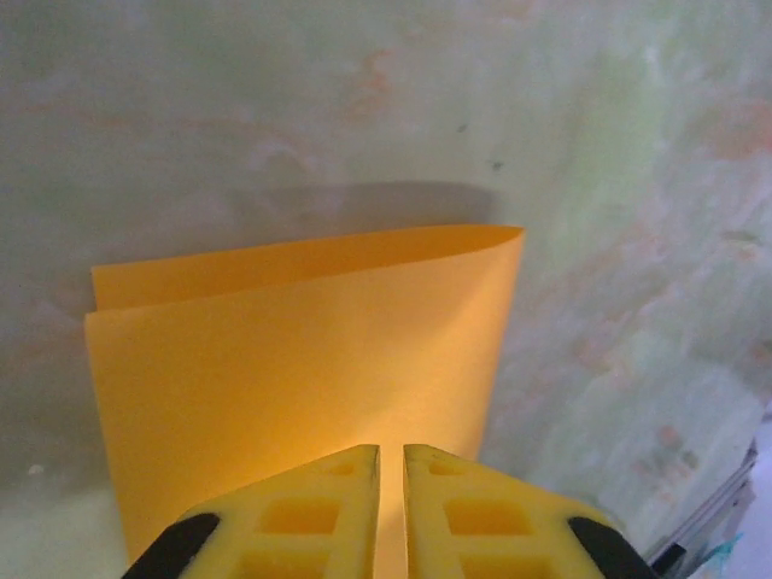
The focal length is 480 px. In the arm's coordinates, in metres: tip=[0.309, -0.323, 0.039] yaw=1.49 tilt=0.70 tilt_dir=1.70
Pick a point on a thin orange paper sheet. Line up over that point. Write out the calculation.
Thin orange paper sheet: pixel (245, 364)
Spot straight below the gripper: (345, 399)
Offset right in the picture ≈ -0.021 m
Offset up in the picture ≈ 0.016 m
Picture right, in the arm's axes = (cos(yaw), sin(yaw)) = (cos(1.49), sin(1.49)) = (0.081, 0.997)
Picture up, in the arm's axes = (-sin(yaw), cos(yaw)) = (-0.997, 0.081)
Move = offset right × picture right + offset up × picture up = -0.021 × (0.081, 0.997) + 0.016 × (-0.997, 0.081) = (-0.018, -0.020) m
Goal = tip + move = (0.309, -0.323) + (-0.018, -0.020) = (0.291, -0.343) m
Length of the move = √((-0.018)² + (-0.020)²) = 0.027 m
Lined up before the move (within 0.02 m)? 0.027 ≥ 0.02, so no
